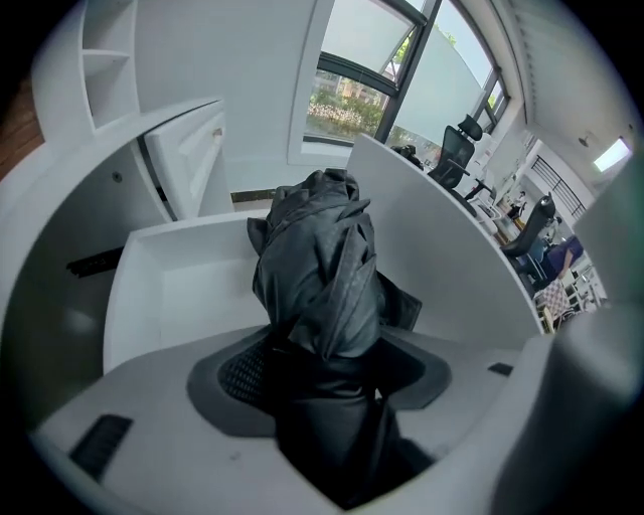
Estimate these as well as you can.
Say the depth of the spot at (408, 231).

Around 13.7 cm.

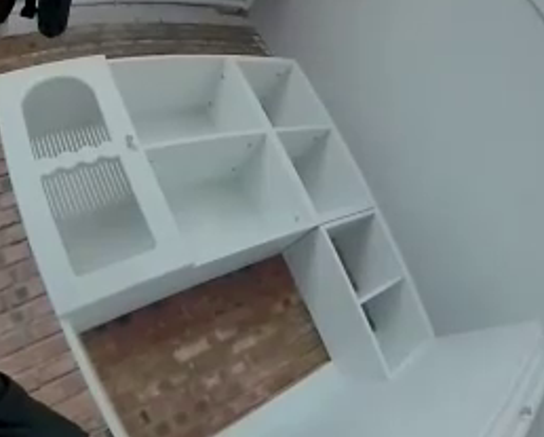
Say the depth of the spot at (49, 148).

Around 70.7 cm.

